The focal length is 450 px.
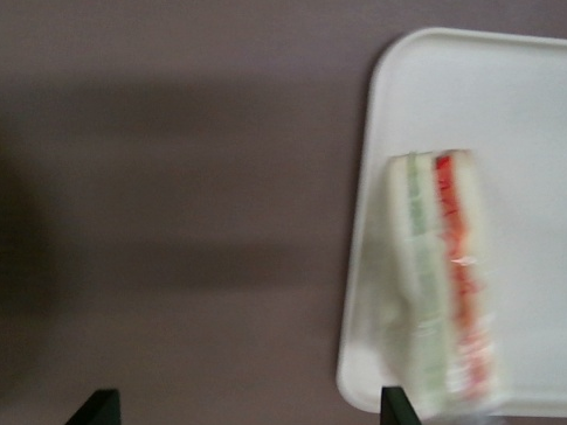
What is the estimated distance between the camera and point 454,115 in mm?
270

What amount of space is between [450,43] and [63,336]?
1.054ft

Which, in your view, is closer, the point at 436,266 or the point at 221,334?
the point at 436,266

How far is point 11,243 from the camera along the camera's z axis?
1.000ft

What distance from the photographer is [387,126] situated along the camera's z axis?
0.274 metres

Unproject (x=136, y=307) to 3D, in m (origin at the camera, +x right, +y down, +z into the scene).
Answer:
(-0.102, 0.066, 0.321)

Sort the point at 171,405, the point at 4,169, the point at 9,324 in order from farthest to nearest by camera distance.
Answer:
1. the point at 171,405
2. the point at 9,324
3. the point at 4,169

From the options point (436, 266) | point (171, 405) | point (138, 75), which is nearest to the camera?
point (436, 266)

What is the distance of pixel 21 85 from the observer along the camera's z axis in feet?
0.896

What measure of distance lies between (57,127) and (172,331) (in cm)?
15.3

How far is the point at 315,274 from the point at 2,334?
0.223m

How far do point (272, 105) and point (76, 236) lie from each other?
15.4 cm

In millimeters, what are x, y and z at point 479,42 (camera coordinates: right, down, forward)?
(114, -99, 257)

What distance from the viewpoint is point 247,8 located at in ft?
0.841

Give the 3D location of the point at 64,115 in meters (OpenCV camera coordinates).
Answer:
(-0.129, -0.058, 0.278)

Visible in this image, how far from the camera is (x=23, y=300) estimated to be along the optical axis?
31.9 cm

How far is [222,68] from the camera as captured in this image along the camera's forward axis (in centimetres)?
26.7

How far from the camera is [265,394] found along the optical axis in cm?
34.4

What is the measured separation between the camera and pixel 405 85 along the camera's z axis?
0.871 ft

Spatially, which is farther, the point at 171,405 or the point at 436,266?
the point at 171,405

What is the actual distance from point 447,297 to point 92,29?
249 mm

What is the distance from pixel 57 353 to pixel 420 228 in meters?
0.269

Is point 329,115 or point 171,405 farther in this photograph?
point 171,405
